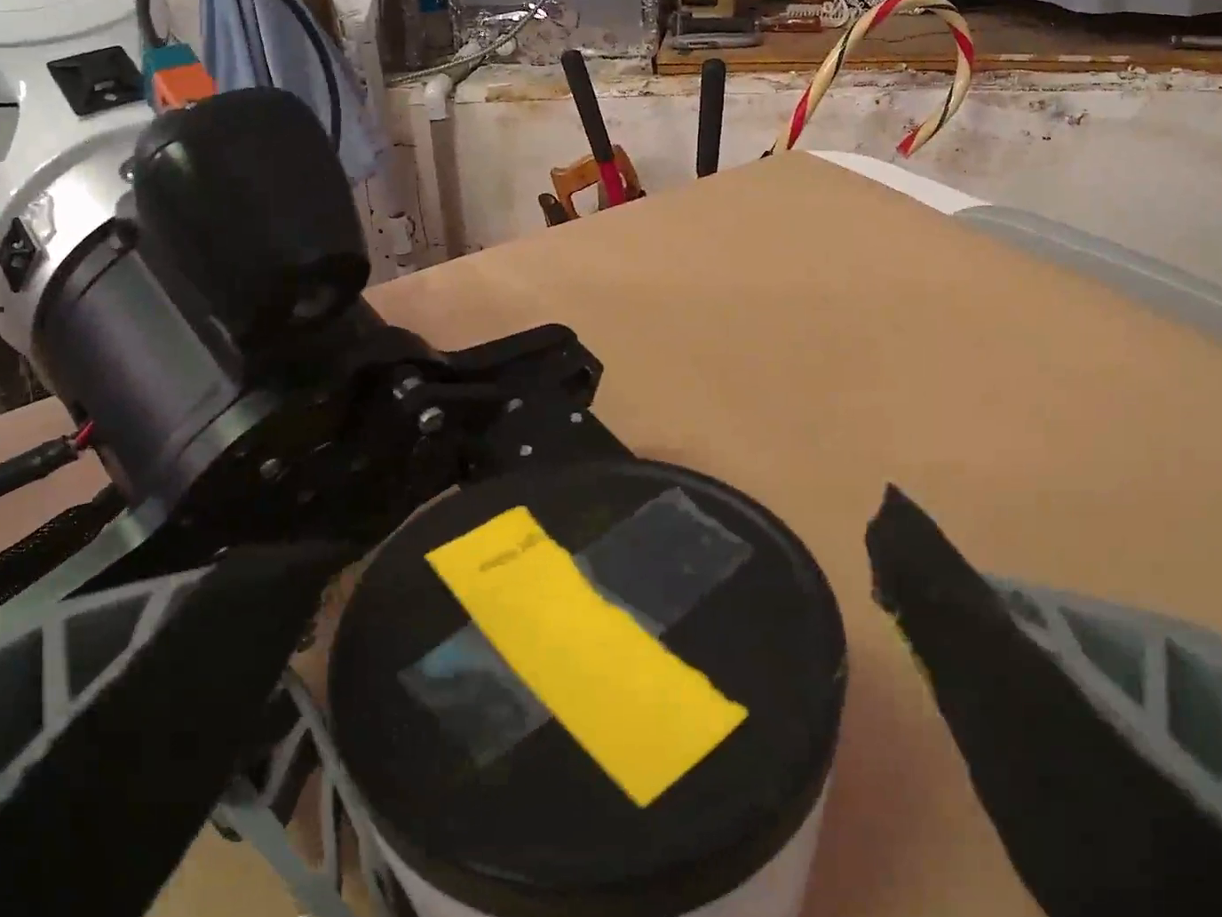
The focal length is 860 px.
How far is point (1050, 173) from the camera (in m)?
1.242
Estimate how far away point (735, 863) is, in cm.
9.9
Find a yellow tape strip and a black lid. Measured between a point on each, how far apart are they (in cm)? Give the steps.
Yellow tape strip: pixel (630, 699), depth ≈ 11.2 cm
Black lid: pixel (527, 833), depth ≈ 9.8 cm
Difference in the image plane ≈ 1.7 cm
Depth difference = 11.2 - 9.8 = 1.4 cm
Total distance = √(difference in the image plane² + depth difference²) = √(1.7² + 1.4²) = 2.2 cm
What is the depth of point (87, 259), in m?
0.179
